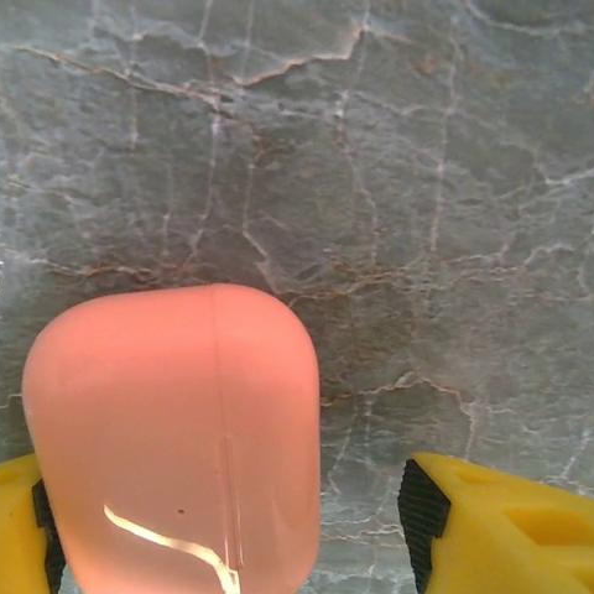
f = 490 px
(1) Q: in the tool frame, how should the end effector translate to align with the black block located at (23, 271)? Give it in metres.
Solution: I can't find the black block in this picture.
(2) Give a pixel on the pink charging case, and its distance along the optical axis in metres.
Solution: (171, 422), 0.068 m
